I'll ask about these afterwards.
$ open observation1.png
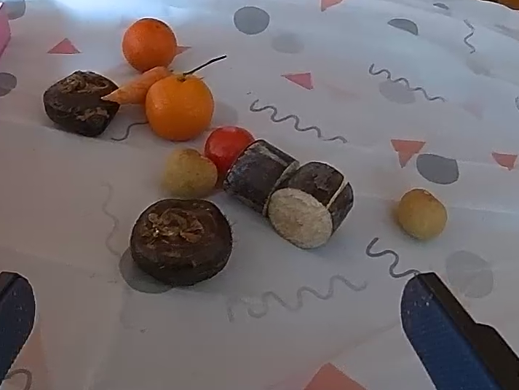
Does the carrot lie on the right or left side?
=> left
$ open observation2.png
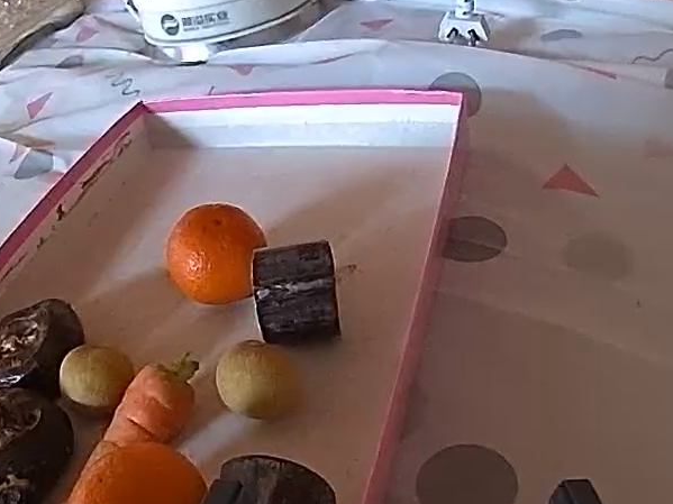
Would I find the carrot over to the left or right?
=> left
